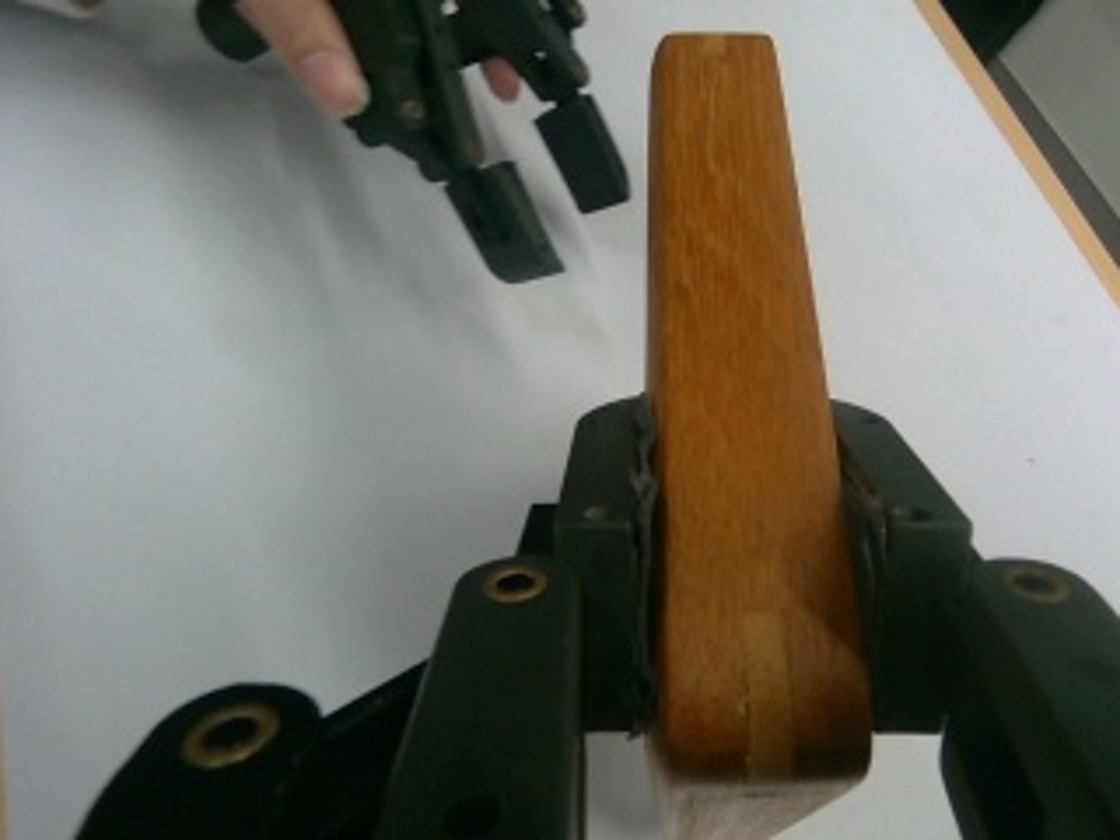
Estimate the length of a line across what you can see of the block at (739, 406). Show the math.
Real size ≈ 2.2 cm
Opposite edges: (653, 409), (831, 403)
Size in pixels = √((831 - 653)² + (409 - 403)²) = 178 px
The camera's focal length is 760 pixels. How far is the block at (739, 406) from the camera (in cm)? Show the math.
Distance = focal length · real size / size in pixels = 760 · 2.2 / 178 = 9.4 cm
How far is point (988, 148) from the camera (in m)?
0.45
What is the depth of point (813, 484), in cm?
8.9
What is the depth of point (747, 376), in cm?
9.7
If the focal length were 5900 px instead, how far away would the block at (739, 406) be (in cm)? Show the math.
Distance = focal length · real size / size in pixels = 5900 · 2.2 / 178 = 72.9 cm
